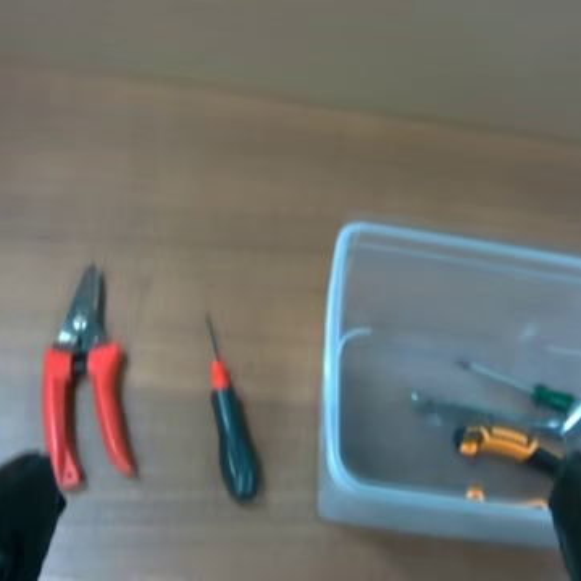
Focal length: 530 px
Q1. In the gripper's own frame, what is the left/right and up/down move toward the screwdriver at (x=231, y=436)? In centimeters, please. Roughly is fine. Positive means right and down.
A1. -5, 16

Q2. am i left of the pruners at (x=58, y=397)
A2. no

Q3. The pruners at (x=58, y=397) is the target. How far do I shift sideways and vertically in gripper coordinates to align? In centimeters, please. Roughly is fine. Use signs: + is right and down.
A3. -16, 14

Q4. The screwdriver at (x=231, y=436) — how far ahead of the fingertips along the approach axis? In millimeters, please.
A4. 191

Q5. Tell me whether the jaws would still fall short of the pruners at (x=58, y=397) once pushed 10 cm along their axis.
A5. yes

